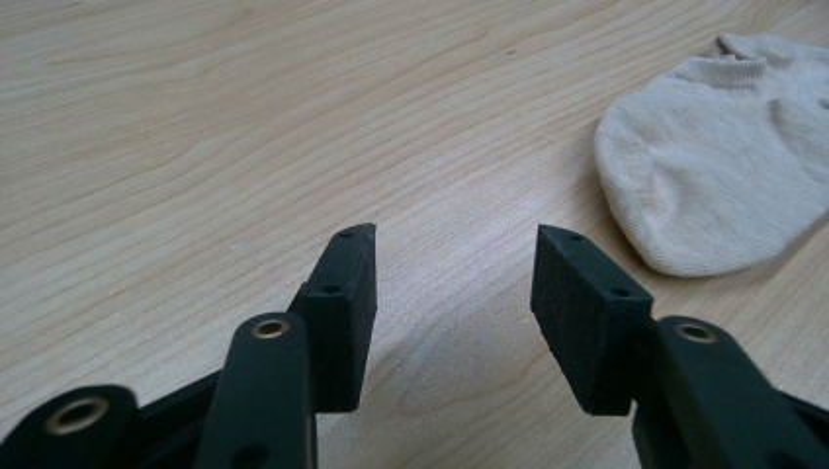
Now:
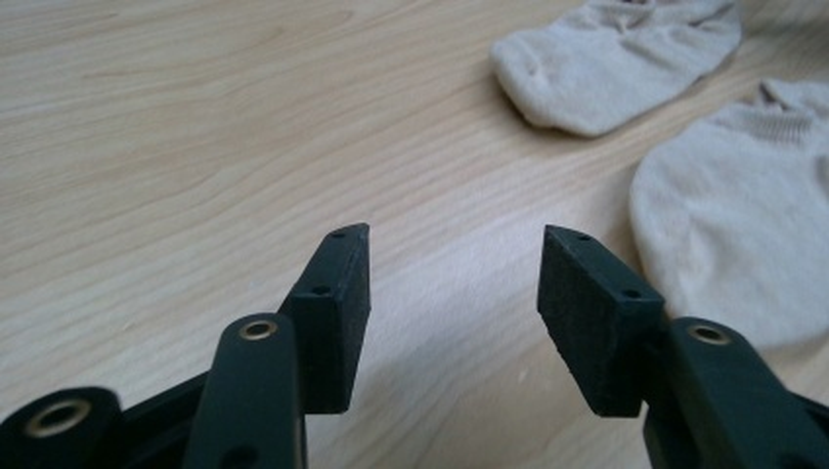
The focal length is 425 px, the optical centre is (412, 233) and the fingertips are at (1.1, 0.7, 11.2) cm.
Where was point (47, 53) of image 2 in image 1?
[11, 42]
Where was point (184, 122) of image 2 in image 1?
[157, 101]
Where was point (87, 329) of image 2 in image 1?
[71, 297]
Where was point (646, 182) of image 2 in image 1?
[609, 129]
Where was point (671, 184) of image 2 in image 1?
[634, 131]
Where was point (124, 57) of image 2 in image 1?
[91, 43]
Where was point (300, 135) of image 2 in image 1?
[274, 108]
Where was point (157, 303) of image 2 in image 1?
[140, 270]
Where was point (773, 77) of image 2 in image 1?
[730, 32]
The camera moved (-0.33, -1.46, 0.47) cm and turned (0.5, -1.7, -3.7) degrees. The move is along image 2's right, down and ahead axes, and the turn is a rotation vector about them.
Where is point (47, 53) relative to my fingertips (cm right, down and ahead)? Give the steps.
In image 1: (11, 42)
Lens distortion: small
Without the rotation = (11, 42) rotated by (-0.5, 1.7, 3.7) degrees = (48, 27)
Shift in y = 27 - 53 = -26 px
Pixels from centre = 27 - 233 = -206 px
Depth = (focal length * move down - pixels from centre * move ahead) / shift = (425 * (-1.46) - (-206) * 0.47) / (-26) = (-620.5 - (-96.82)) / (-26) = -523.68 / (-26) = 20.1 cm
Right of the camera: about -17.4 cm
Down from the camera: about -8.6 cm
Offset = (right, down, depth) - fingertips = (-17.4, -8.6, 20.1) - (1.1, 0.7, 11.2) = (-18.5, -9.3, 8.9) cm
Between the fingers? no
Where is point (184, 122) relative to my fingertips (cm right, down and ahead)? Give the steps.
In image 1: (157, 101)
Lens distortion: small
Without the rotation = (157, 101) rotated by (-0.5, 1.7, 3.7) degrees = (183, 92)
Shift in y = 92 - 122 = -30 px
Pixels from centre = 92 - 233 = -141 px
Depth = (focal length * move down - pixels from centre * move ahead) / shift = (425 * (-1.46) - (-141) * 0.47) / (-30) = (-620.5 - (-66.27)) / (-30) = -554.23 / (-30) = 18.5 cm
Right of the camera = (x - centre x) * depth / focal length = (184 - 412) * 18.5 / 425 = -9.9 cm
Down from the camera = (y - centre y) * depth / focal length = (122 - 233) * 18.5 / 425 = -4.8 cm
Offset = (right, down, depth) - fingertips = (-9.9, -4.8, 18.5) - (1.1, 0.7, 11.2) = (-11.0, -5.5, 7.3) cm
Between the fingers? no
